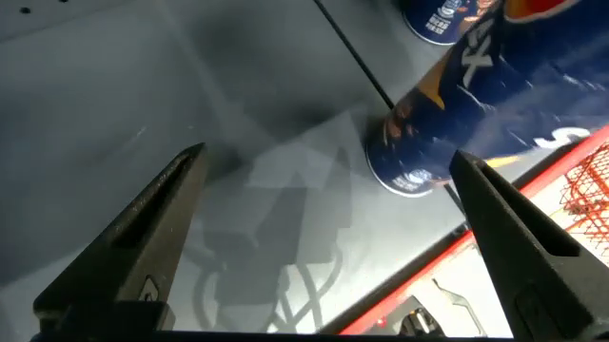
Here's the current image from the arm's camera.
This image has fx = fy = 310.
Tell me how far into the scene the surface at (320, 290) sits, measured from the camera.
Somewhere near 21.5 cm.
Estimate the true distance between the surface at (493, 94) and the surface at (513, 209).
I'd say 4.8 cm.
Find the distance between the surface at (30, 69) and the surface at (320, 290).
About 25.8 cm.
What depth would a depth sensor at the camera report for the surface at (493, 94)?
Around 11.9 cm.
